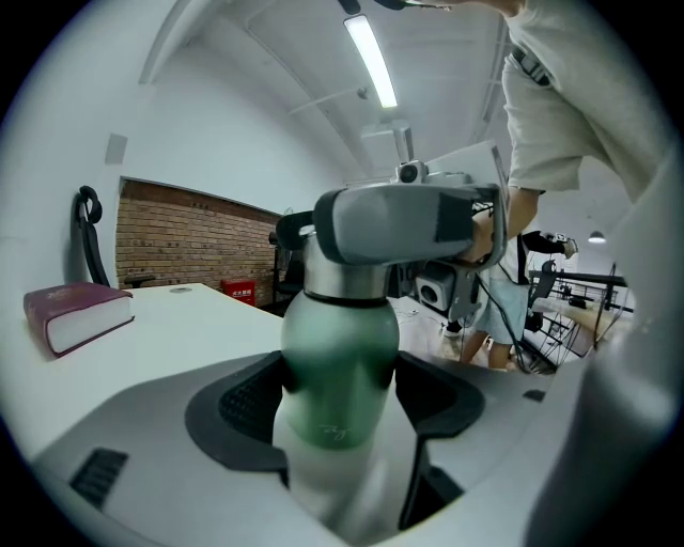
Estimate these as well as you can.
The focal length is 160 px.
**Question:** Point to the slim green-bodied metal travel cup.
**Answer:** (x=343, y=331)

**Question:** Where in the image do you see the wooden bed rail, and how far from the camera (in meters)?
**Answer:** not visible

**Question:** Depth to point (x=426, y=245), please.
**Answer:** approximately 0.07 m

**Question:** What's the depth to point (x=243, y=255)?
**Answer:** approximately 1.89 m

